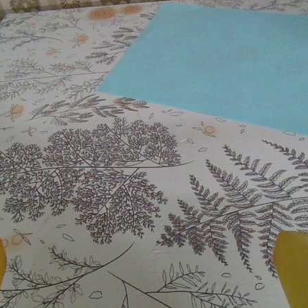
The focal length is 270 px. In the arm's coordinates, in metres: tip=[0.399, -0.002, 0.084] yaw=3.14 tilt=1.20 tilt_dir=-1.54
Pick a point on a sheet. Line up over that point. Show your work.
Sheet: pixel (235, 62)
Spot straight below the gripper: (150, 298)
Gap right in the image ≈ 0.097 m
Gap up in the image ≈ 0.207 m
Image right, in the arm's axes = (cos(yaw), sin(yaw)) = (cos(3.14), sin(3.14)) = (-1.000, 0.002)
Image up, in the arm's axes = (-sin(yaw), cos(yaw)) = (-0.002, -1.000)
Move = gap right × image right + gap up × image up = 0.097 × (-1.000, 0.002) + 0.207 × (-0.002, -1.000) = (-0.097, -0.207) m
Target = tip + move = (0.399, -0.002) + (-0.097, -0.207) = (0.302, -0.209) m
Distance to move = √((-0.097)² + (-0.207)²) = 0.229 m
Lined up before moving (within 0.02 m)? 0.229 ≥ 0.02, so no
